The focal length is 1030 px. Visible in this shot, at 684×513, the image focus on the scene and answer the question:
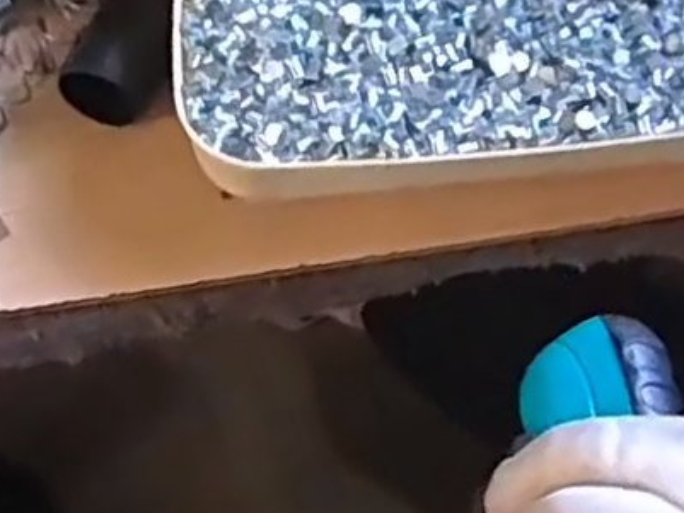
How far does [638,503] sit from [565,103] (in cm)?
16.9

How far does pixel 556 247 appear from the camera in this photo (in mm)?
405

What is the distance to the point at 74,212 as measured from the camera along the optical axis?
0.39 metres

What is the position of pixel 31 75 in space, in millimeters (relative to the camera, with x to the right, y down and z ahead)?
(-123, -72, 405)

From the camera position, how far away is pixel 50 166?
0.40 m

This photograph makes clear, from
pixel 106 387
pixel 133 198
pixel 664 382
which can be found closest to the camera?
pixel 664 382

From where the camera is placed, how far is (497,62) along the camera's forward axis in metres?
0.37

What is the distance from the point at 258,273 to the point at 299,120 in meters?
0.06

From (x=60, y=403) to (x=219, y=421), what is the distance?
0.476 ft

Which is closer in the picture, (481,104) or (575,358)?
(575,358)

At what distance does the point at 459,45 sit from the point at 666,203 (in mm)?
107

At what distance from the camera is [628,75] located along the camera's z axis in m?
0.36

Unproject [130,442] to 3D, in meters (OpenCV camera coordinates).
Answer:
(-0.186, 0.163, 0.927)

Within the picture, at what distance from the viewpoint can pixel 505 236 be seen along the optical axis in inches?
15.65

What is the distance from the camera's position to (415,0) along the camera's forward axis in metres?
0.38

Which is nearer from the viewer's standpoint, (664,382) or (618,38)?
(664,382)

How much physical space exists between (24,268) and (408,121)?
14.8 centimetres

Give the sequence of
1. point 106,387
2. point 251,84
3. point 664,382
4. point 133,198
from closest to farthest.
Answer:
1. point 664,382
2. point 251,84
3. point 133,198
4. point 106,387

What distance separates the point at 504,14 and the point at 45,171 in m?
0.18

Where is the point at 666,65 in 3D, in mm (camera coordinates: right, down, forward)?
(118, -70, 369)

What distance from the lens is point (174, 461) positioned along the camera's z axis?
0.94 m

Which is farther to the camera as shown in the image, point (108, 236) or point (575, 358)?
point (108, 236)

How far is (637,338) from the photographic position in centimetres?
28.4
